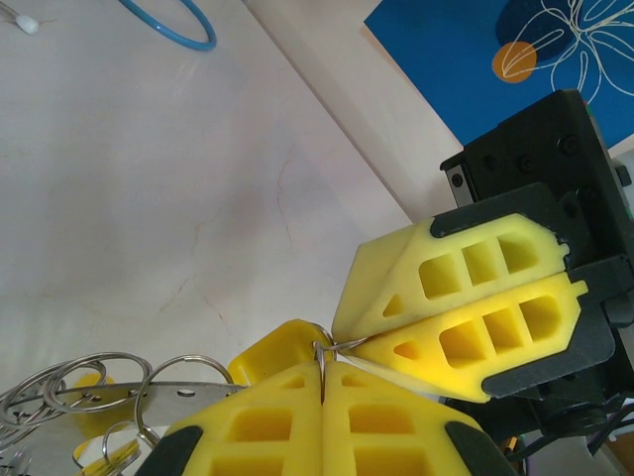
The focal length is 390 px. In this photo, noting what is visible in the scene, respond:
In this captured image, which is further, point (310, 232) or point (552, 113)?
point (310, 232)

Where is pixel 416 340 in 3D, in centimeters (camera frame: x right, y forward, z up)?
(2.5, 9.9, -2.6)

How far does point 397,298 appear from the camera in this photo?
10.0cm

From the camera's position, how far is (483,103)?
2.046 feet

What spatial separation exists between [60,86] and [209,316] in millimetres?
209

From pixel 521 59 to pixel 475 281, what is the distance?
0.620 metres

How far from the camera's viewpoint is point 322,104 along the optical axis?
721 mm

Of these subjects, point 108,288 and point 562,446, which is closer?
point 108,288

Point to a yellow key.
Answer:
[287,346]

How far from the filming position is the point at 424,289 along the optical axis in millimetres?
108

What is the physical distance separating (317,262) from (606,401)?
0.934ft

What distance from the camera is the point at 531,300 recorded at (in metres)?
0.106

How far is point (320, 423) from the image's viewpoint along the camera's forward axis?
0.218 ft

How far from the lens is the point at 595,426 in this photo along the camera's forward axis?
32.6 centimetres

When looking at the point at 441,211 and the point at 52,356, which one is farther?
the point at 441,211

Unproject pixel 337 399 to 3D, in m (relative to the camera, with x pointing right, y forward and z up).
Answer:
(0.004, 0.073, -0.030)

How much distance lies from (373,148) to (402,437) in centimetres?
69.2

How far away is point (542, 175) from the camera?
4.96 inches
